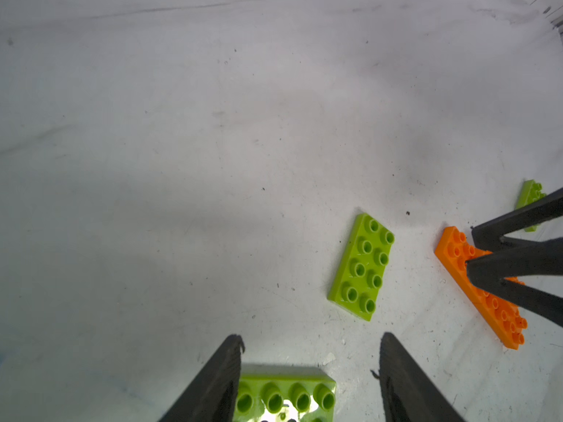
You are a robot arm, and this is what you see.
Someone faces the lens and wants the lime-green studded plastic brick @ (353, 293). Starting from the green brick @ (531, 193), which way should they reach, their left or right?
right

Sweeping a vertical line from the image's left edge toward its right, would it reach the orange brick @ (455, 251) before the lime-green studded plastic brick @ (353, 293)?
no

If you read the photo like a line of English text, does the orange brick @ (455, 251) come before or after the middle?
after

